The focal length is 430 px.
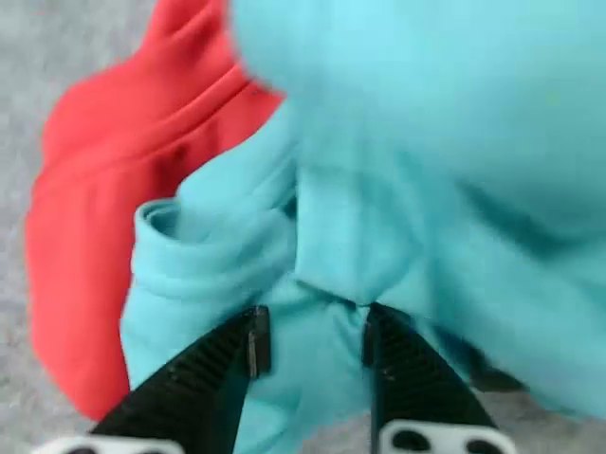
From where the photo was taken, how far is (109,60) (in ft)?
0.52

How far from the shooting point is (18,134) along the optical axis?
16.3 cm

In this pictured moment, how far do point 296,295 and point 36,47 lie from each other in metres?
0.13

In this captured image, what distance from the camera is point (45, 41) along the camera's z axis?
158mm

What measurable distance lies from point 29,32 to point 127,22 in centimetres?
3.7

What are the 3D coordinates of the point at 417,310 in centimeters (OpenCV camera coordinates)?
(3.2, 2.3, 12.1)

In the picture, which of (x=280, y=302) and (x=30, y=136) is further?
(x=30, y=136)

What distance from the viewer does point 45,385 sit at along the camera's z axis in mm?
181

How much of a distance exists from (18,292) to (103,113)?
0.09 metres

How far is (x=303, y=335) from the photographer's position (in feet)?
0.40

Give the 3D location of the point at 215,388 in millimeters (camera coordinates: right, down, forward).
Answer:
(-18, 34, 91)

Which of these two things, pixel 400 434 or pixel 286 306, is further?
pixel 286 306

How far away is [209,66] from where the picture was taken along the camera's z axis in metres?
0.14

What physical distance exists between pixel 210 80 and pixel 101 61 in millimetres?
52

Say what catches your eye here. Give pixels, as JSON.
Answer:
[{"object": "red shirt", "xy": [95, 190]}, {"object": "teal shirt", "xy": [426, 190]}]

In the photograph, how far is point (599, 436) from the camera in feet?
0.59

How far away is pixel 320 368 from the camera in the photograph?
0.407 ft

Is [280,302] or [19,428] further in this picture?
[19,428]
